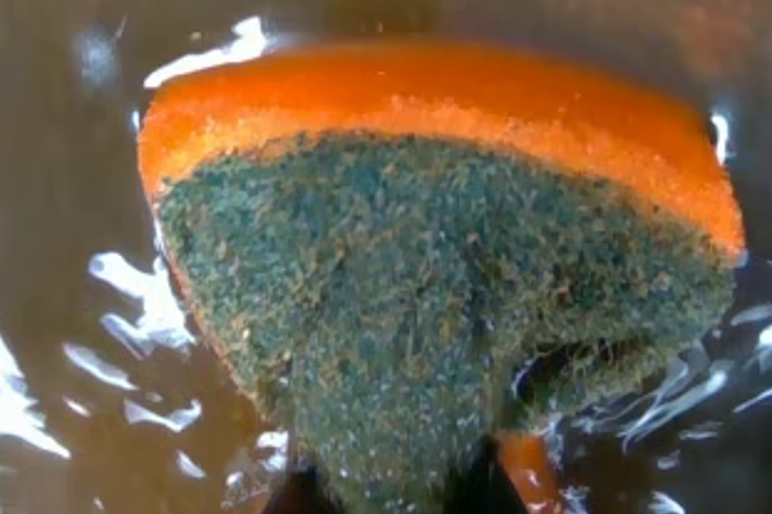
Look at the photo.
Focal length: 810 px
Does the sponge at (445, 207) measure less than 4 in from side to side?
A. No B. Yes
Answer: B
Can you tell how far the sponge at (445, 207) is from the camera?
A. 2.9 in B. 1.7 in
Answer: A
